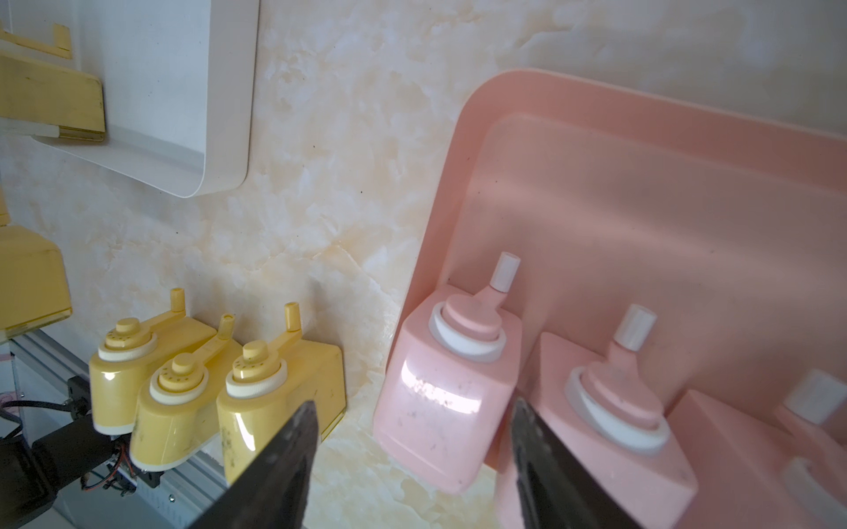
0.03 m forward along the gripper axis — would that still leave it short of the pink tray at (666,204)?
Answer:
yes
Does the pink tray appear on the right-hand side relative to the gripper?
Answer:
yes
